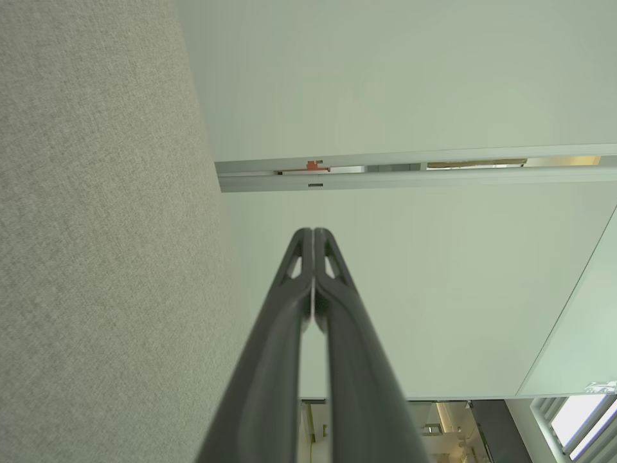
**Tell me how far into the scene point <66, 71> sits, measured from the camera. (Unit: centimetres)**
About 16.9 cm

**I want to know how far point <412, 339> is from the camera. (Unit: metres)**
About 1.065 m

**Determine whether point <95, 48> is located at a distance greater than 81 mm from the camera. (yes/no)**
Yes

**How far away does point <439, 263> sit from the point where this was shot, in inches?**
About 35.0 in

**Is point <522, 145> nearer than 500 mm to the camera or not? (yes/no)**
No

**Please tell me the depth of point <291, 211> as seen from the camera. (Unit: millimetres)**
About 804 mm

